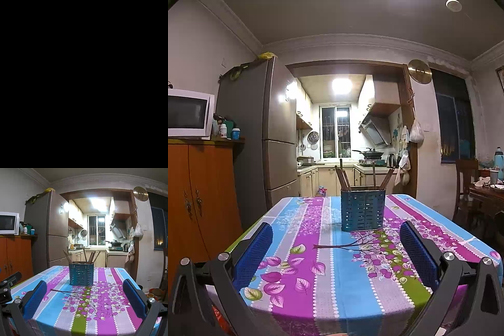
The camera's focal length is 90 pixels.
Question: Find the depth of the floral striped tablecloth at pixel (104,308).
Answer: 0.32 meters

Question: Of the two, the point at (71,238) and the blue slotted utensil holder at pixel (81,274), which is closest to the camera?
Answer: The blue slotted utensil holder at pixel (81,274)

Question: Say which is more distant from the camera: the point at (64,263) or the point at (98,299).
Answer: The point at (64,263)

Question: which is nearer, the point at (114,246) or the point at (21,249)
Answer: The point at (21,249)

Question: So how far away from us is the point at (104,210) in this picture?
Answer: 3.30 meters

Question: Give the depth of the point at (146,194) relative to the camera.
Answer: 1.30 meters

